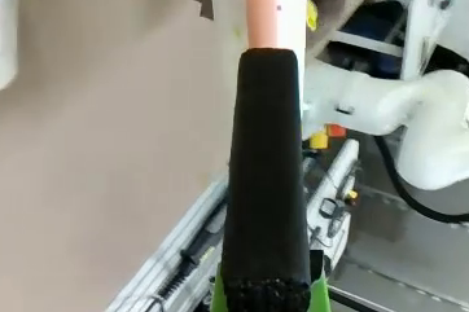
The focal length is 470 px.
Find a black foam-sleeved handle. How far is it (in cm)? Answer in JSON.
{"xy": [266, 278], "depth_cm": 9.7}
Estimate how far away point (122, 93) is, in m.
0.387
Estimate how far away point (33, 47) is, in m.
0.290
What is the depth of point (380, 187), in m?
3.375
